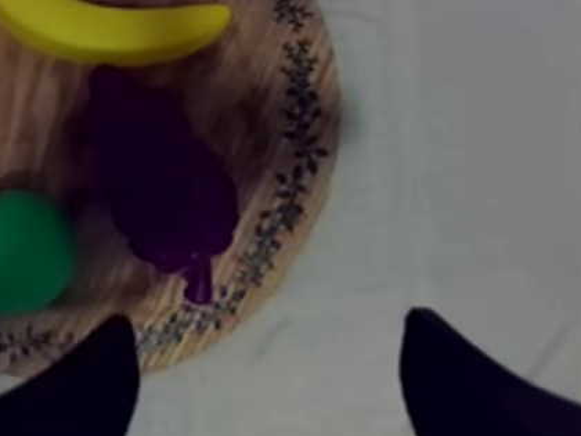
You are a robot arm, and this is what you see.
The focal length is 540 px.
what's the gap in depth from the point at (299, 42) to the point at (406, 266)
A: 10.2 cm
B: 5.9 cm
B
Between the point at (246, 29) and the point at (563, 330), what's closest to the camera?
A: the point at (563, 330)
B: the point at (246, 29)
B
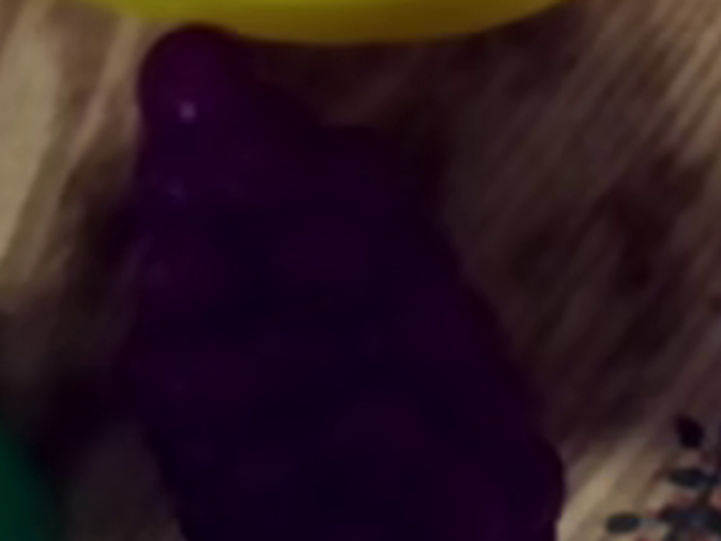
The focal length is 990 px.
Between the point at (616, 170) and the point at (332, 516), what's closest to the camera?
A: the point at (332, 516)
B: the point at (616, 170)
A
